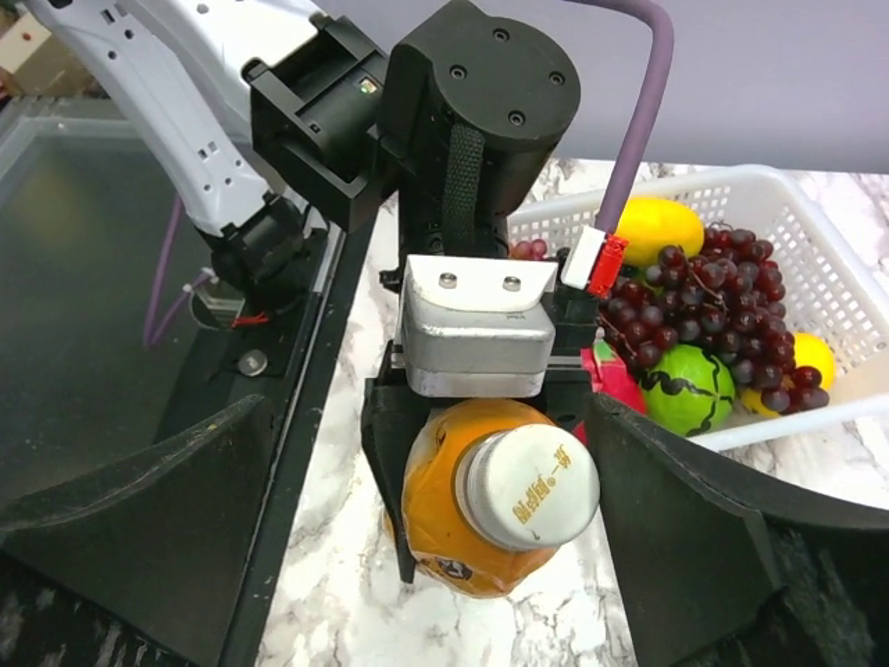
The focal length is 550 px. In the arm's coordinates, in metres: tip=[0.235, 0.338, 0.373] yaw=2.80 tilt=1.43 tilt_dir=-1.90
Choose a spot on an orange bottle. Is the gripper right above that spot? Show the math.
Orange bottle: pixel (502, 485)
Spot straight below the gripper: (433, 448)
Offset right in the picture ≈ 0.019 m
Offset up in the picture ≈ -0.024 m
Picture right, in the arm's axes = (cos(yaw), sin(yaw)) = (cos(2.80), sin(2.80)) = (-0.942, 0.335)
Picture up, in the arm's axes = (-sin(yaw), cos(yaw)) = (-0.335, -0.942)
Move = offset right × picture right + offset up × picture up = 0.019 × (-0.942, 0.335) + (-0.024) × (-0.335, -0.942) = (-0.010, 0.029) m
Goal = tip + move = (0.235, 0.338) + (-0.010, 0.029) = (0.225, 0.367) m
Length of the move = √((-0.010)² + 0.029²) = 0.031 m
Lined up (within 0.02 m)? 0.031 ≥ 0.02, so no
